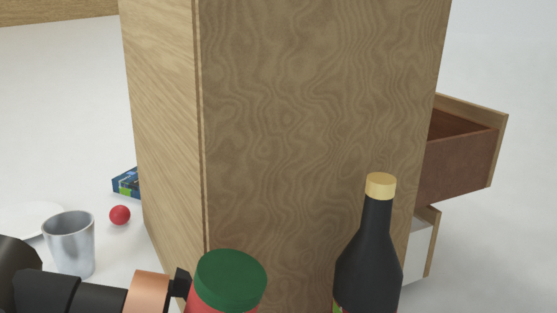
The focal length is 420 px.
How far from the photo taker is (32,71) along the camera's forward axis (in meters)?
2.166

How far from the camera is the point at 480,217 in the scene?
0.943 m

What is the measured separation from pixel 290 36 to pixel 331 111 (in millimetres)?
98

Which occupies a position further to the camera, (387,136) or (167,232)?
(167,232)

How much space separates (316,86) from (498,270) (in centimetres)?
57.4

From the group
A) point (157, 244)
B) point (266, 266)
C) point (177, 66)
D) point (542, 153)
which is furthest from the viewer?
point (542, 153)

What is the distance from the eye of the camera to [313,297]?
0.556 m

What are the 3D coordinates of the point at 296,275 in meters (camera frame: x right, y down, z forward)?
(0.023, 0.151, 0.526)

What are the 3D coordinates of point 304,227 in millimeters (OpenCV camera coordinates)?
(31, 86, 501)

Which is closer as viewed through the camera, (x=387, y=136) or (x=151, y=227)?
(x=387, y=136)

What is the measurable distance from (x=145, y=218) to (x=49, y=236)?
207 millimetres

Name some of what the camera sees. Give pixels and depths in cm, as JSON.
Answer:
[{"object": "cup", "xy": [73, 246], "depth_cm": 67.1}, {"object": "plate", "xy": [27, 218], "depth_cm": 87.7}, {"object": "ball", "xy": [119, 215], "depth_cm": 84.7}, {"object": "bottle", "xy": [370, 256], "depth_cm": 43.7}]

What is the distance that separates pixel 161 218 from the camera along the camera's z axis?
0.671 metres

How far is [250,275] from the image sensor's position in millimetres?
361

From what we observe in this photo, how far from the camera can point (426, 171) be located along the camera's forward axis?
615 mm

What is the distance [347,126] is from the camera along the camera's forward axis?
1.557ft

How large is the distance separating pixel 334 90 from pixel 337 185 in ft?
0.396

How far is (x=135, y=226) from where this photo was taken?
2.842 feet
